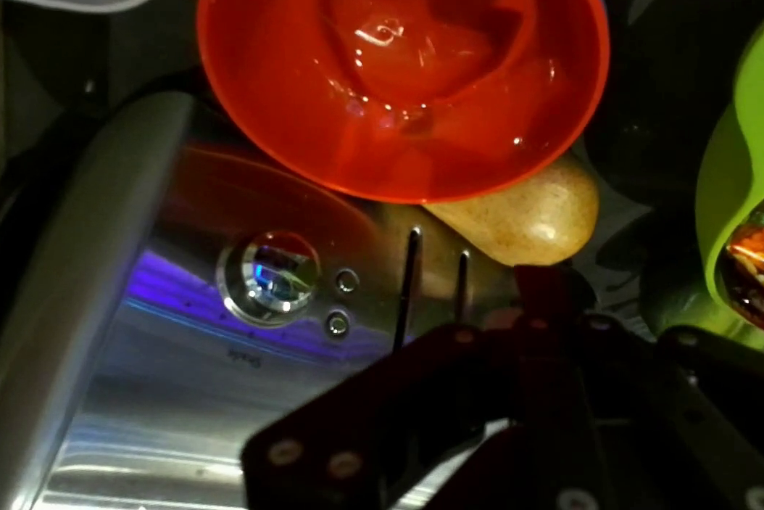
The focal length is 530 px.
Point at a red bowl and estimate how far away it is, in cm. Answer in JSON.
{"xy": [409, 133], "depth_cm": 23.8}
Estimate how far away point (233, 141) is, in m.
0.22
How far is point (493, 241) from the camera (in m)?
0.25
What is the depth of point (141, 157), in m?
0.20
